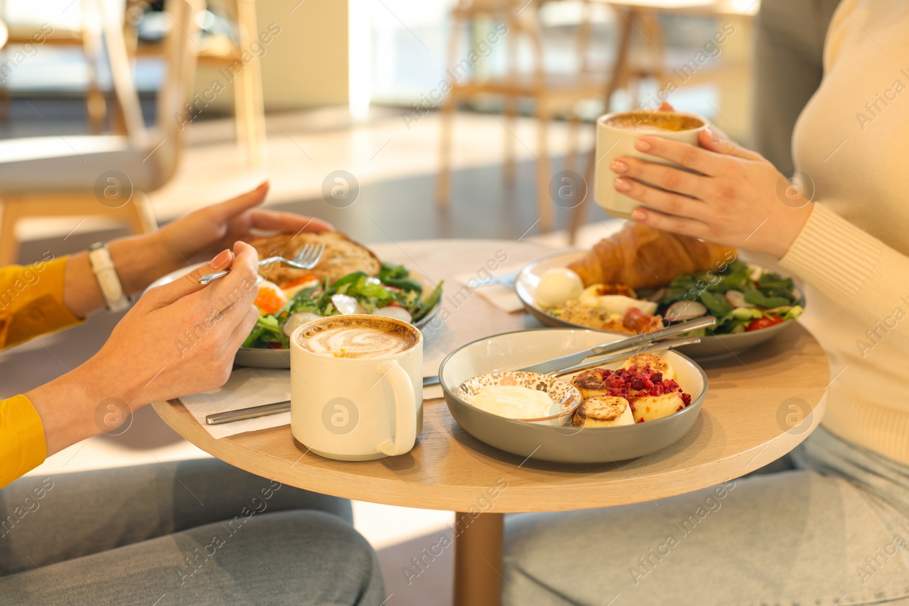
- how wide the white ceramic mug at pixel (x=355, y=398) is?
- 8.5 centimetres
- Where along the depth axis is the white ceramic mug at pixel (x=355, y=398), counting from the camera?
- About 78.8 centimetres from the camera.
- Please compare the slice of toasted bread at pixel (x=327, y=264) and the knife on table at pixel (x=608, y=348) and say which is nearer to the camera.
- Should be the knife on table.
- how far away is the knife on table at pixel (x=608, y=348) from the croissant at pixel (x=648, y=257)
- That's roughly 16.3 centimetres.
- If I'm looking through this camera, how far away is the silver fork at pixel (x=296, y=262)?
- Somewhere near 103.6 centimetres.
